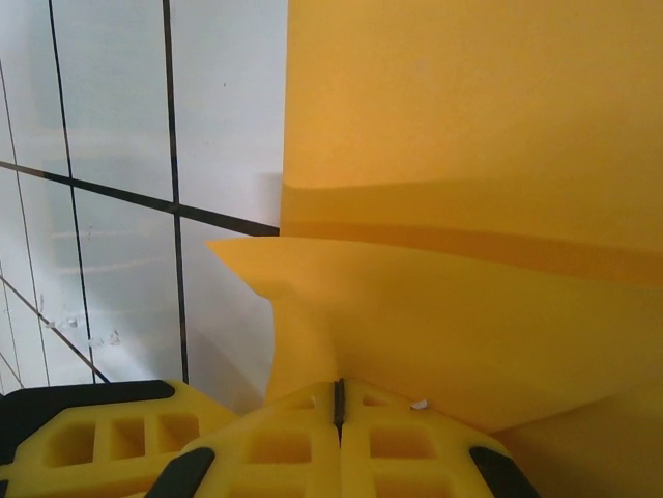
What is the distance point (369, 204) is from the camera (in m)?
0.082

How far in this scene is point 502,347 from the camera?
0.221ft

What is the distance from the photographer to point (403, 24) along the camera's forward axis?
0.233 ft

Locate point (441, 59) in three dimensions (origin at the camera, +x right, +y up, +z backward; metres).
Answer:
(0.018, 0.032, -0.068)

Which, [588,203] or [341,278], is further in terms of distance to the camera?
[341,278]

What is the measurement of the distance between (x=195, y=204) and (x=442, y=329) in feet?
0.281

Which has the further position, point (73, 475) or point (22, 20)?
point (22, 20)

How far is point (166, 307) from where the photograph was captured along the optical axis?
0.495 feet

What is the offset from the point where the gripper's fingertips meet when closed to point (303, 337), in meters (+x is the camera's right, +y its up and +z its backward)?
(-0.009, 0.014, -0.008)

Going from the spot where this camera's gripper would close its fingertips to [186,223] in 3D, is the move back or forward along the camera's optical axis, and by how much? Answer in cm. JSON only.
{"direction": "forward", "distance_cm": 3.8}

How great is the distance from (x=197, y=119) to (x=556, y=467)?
4.62 inches

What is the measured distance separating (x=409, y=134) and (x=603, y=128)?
3.0 centimetres

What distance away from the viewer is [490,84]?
0.063m

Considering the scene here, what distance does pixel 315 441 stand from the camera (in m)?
0.066

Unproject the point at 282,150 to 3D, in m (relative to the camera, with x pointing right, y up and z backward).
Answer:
(-0.012, 0.024, -0.097)

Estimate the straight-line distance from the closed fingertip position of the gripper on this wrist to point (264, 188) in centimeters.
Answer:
5.5

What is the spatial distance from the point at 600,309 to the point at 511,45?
0.133 feet

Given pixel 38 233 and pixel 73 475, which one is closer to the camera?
pixel 73 475

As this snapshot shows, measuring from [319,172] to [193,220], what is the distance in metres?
0.057

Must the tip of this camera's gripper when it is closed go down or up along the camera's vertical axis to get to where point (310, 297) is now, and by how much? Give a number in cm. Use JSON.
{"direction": "up", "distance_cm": 2.4}

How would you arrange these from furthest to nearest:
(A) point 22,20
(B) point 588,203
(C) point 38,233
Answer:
(C) point 38,233 > (A) point 22,20 > (B) point 588,203

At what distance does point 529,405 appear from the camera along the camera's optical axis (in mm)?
66

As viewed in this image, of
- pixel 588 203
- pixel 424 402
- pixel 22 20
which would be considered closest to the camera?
pixel 588 203

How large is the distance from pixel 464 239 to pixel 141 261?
0.431 ft

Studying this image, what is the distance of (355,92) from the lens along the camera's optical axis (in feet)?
0.263

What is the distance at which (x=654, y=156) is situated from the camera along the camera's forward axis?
52 millimetres

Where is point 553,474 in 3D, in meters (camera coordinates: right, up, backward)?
(0.037, -0.037, -0.067)
